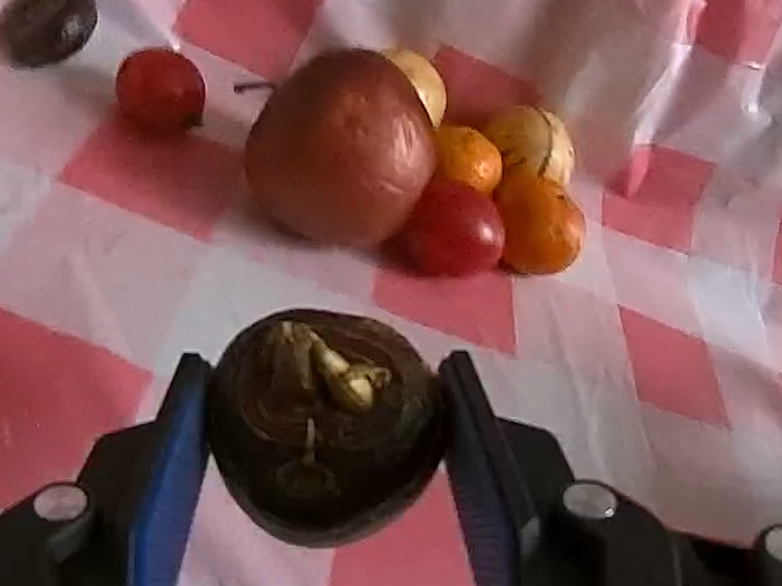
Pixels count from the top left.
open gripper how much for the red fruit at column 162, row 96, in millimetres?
34 millimetres

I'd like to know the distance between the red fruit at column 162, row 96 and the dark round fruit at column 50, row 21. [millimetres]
59 millimetres

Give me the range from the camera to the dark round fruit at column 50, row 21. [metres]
0.248 metres

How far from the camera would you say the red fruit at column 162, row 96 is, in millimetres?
244 millimetres

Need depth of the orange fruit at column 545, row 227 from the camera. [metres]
0.257 metres

